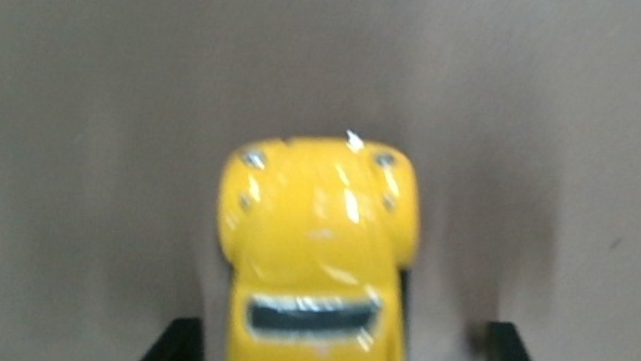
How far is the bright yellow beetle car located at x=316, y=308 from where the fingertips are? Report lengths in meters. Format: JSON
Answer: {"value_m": 0.054}
